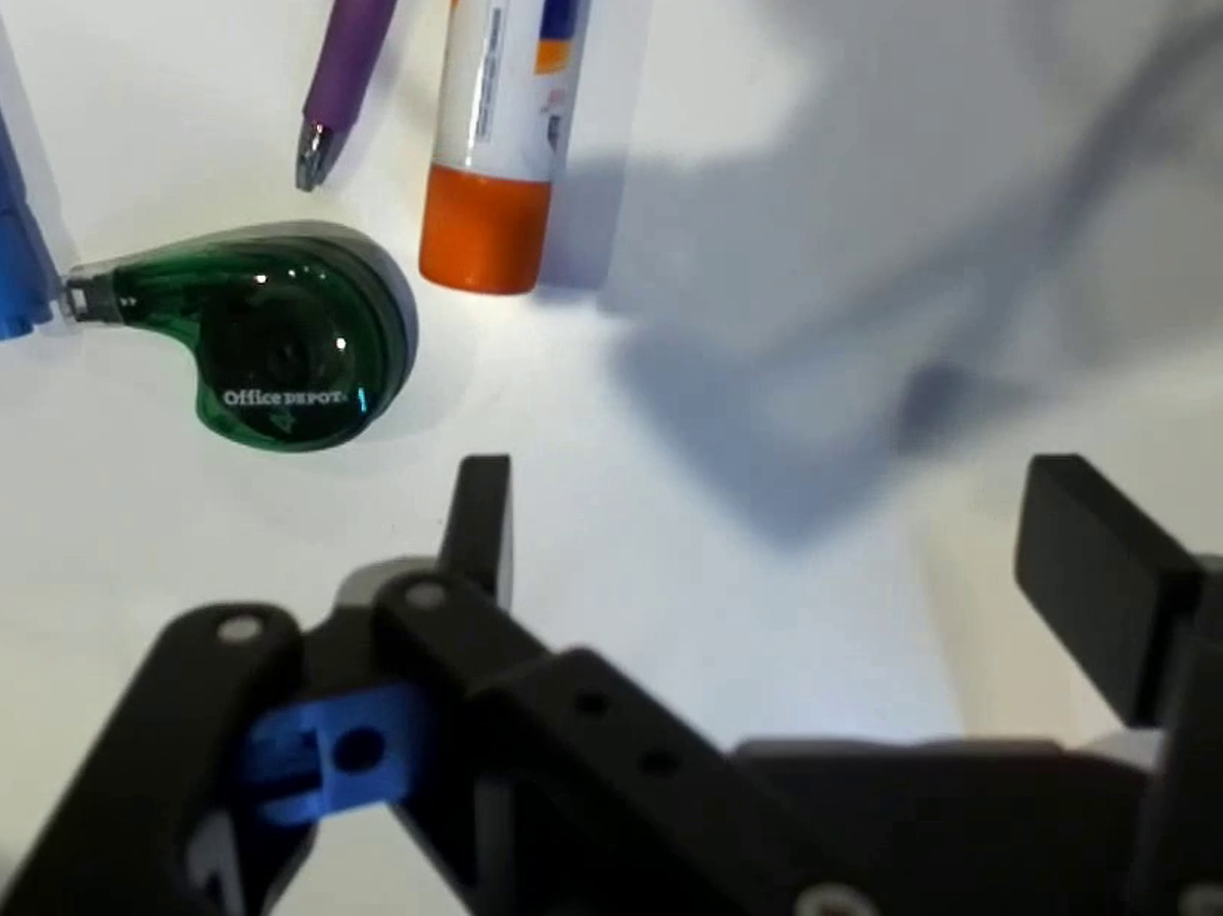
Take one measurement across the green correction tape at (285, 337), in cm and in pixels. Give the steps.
Actual size ~ 5.4 cm
Opposite edges: (223, 231), (272, 451)
Apparent size = sqrt((272 - 223)**2 + (451 - 231)**2) = 225 px
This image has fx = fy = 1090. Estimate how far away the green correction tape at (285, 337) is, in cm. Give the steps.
Distance = focal length * actual size / apparent size = 1090 * 5.4 / 225 = 26.2 cm
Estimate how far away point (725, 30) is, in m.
0.252
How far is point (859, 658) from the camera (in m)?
0.290
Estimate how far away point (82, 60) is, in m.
0.262
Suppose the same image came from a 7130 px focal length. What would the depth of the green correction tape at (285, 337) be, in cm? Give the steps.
Distance = focal length * actual size / apparent size = 7130 * 5.4 / 225 = 171.1 cm
